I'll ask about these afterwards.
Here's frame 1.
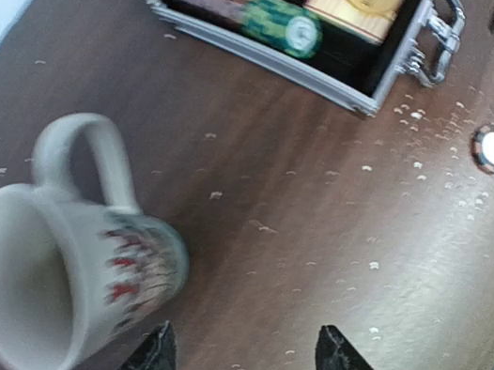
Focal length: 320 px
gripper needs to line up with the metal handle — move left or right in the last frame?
Right.
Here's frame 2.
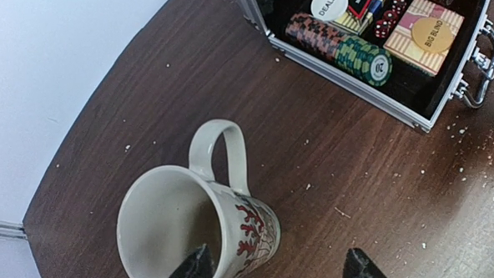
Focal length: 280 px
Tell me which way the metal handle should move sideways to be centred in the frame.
Left.
